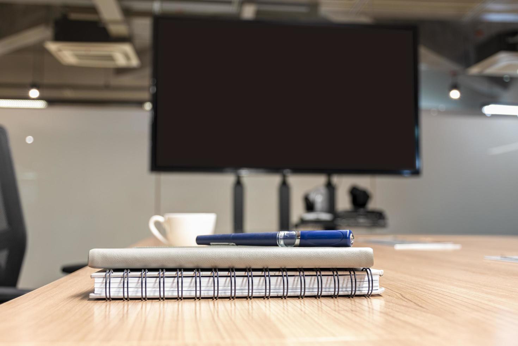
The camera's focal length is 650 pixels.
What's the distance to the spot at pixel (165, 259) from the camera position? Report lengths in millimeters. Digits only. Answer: 525
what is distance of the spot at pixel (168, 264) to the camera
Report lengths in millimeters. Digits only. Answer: 526
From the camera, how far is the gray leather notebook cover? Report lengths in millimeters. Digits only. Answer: 523
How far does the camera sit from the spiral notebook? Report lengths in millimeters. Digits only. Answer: 538
